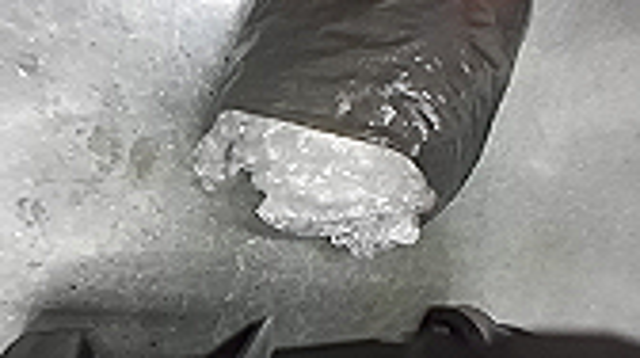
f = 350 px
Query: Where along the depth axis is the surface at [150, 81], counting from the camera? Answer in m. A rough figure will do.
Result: 0.37 meters or so.
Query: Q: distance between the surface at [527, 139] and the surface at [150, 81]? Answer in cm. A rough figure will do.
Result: I'd say 71 centimeters.
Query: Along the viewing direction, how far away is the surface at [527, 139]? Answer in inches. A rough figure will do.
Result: The depth is 28 inches.
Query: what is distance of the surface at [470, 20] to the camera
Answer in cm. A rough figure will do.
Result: It's roughly 26 centimeters from the lens.
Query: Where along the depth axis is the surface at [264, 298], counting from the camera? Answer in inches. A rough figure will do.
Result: Roughly 19 inches from the viewpoint.
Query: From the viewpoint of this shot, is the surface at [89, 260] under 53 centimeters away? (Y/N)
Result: Y
